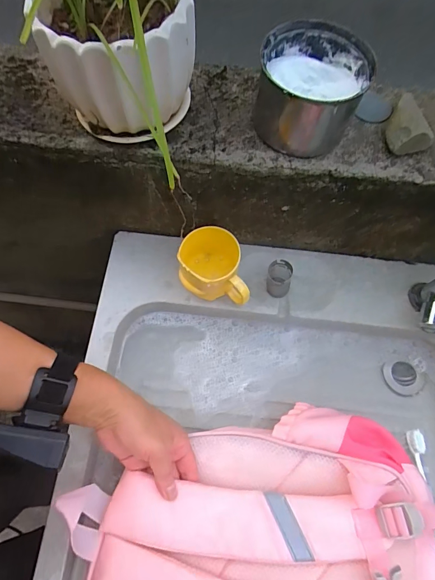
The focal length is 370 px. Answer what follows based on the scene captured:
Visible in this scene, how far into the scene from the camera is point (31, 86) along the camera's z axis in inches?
15.80

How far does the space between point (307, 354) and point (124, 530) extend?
29.5 cm

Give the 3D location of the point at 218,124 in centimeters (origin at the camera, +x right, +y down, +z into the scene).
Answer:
(0.1, -17.2, 38.6)

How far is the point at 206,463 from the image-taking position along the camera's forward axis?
16.40 inches

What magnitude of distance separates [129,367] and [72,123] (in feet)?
0.967

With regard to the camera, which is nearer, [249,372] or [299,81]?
[299,81]

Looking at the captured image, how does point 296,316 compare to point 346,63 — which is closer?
point 346,63

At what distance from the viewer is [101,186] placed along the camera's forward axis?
1.438 ft

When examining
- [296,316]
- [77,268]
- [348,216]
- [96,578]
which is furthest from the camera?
[77,268]

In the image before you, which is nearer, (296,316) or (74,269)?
(296,316)

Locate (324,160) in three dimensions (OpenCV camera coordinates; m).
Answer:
(0.110, -0.133, 0.380)

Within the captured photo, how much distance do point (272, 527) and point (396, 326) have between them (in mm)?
283

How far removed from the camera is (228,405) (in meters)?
0.476

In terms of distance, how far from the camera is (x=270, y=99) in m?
0.361

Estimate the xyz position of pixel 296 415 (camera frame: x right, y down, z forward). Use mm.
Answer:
(93, 148, 436)

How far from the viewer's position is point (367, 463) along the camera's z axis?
407 mm

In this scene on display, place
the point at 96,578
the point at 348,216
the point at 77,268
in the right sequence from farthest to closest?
the point at 77,268, the point at 348,216, the point at 96,578

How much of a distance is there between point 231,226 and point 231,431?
0.823 feet

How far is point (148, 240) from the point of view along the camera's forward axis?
509 millimetres

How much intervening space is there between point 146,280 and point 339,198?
0.848 ft

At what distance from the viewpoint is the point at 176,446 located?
0.381 m

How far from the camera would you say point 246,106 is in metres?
0.398

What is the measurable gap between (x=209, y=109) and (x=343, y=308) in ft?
0.953
